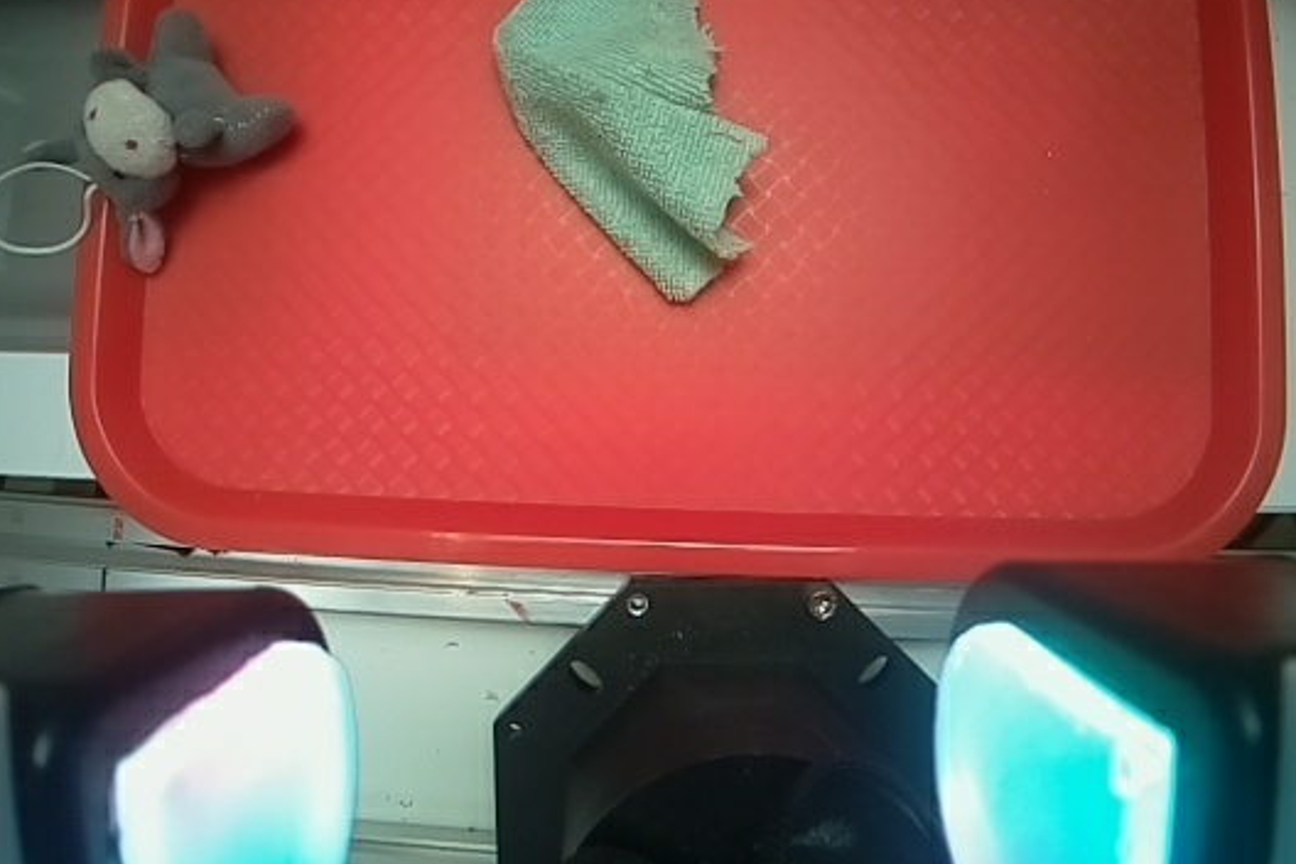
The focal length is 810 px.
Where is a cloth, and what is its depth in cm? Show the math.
Location: (627, 101)
Opposite edges: (559, 185), (712, 43)
Size in the image = √((712 - 559)² + (185 - 43)²) = 209 px
Physical size ≈ 6.9 cm
Distance from the camera = focal length × physical size / size in the image = 810 × 6.9 / 209 = 26.7 cm
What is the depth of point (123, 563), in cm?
29.0
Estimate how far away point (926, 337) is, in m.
0.280
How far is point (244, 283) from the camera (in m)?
0.289
